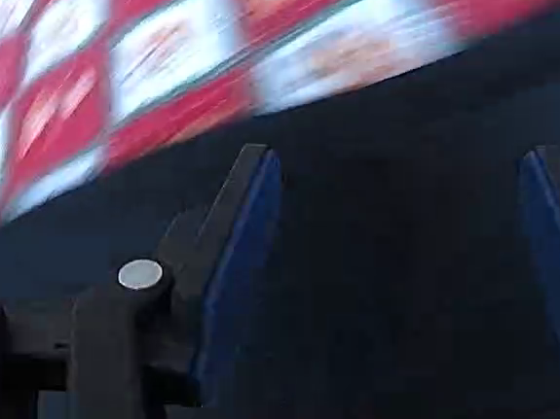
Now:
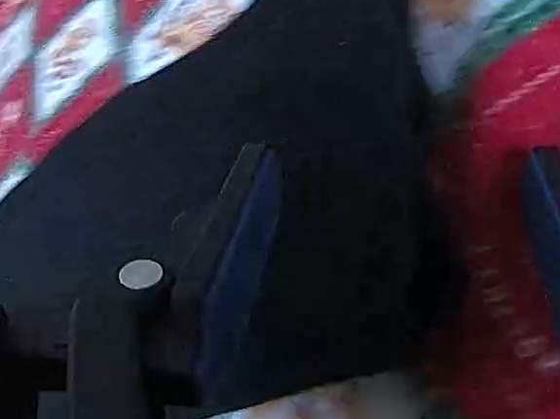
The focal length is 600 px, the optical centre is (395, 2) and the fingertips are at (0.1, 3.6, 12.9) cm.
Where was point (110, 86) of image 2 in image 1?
[228, 100]
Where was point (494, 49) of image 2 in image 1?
out of view
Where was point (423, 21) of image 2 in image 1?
out of view
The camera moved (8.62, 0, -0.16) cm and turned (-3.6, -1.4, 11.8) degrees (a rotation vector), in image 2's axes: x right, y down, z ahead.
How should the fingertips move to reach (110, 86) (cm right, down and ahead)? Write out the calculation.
Match in image 1: (228, 100)
Lens distortion: too large to triangulate
Depth: about 29.7 cm
Right of the camera: about -15.4 cm
Down from the camera: about 4.5 cm
From the fingertips = (right, down, depth) - fingertips = (-15.4, 4.5, 29.7) - (0.1, 3.6, 12.9) = (-15.5, 0.9, 16.8) cm
Would the fingertips close on that exact spot? no
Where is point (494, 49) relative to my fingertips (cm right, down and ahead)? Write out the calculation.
Match in image 1: out of view, so can't triangulate
Depth: about 14.9 cm
Right of the camera = (x - centre x) * depth / focal length = (494 - 395) * 14.9 / 600 = 2.5 cm
Down from the camera = (y - centre y) * depth / focal length = (49 - 2) * 14.9 / 600 = 1.2 cm
From the fingertips = (right, down, depth) - fingertips = (2.5, 1.2, 14.9) - (0.1, 3.6, 12.9) = (2.4, -2.4, 2.0) cm
Would the fingertips close on that exact spot? no
